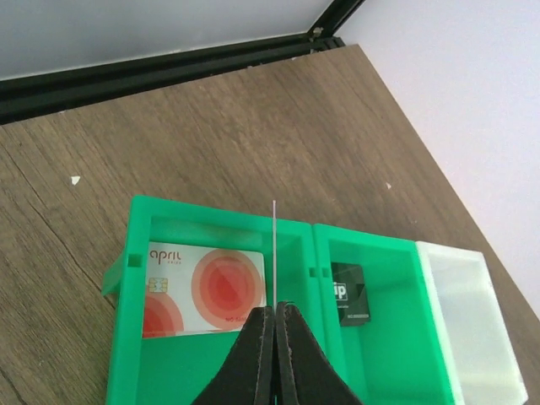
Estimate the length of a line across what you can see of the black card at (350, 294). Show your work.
Actual span ≈ 5.5 cm
Opposite edges: (346, 264), (355, 325)
Apparent span = √((355 - 346)² + (325 - 264)²) = 62 px
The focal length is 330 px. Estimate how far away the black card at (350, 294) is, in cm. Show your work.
Depth = focal length × actual span / apparent span = 330 × 5.5 / 62 = 29.3 cm
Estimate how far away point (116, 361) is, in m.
0.142
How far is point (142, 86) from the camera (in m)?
0.322
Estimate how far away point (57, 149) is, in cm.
23.3
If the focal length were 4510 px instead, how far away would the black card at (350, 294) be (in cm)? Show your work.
Depth = focal length × actual span / apparent span = 4510 × 5.5 / 62 = 400.1 cm
